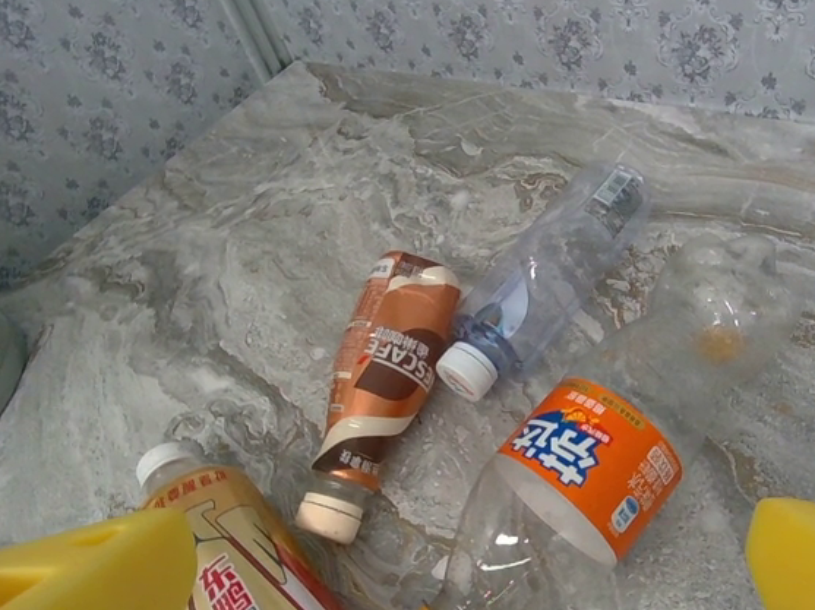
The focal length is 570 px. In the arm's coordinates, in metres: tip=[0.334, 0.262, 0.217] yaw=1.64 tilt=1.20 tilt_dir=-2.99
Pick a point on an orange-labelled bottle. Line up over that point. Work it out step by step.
Orange-labelled bottle: at (587, 476)
Going straight down, the gripper lands: below the picture
Error right in the picture: about 0.021 m
Error up in the picture: about 0.070 m
Picture right, in the arm's axes = (cos(yaw), sin(yaw)) = (cos(1.64), sin(1.64)) = (-0.069, 0.998)
Picture up, in the arm's axes = (-sin(yaw), cos(yaw)) = (-0.998, -0.069)
Move = error right * picture right + error up * picture up = 0.021 * (-0.069, 0.998) + 0.070 * (-0.998, -0.069) = (-0.071, 0.016) m
New position = tip + move = (0.334, 0.262) + (-0.071, 0.016) = (0.263, 0.278) m
Length of the move = sqrt((-0.071)^2 + 0.016^2) = 0.073 m
Lined up before moving (within 0.02 m)? 0.073 >= 0.02, so no
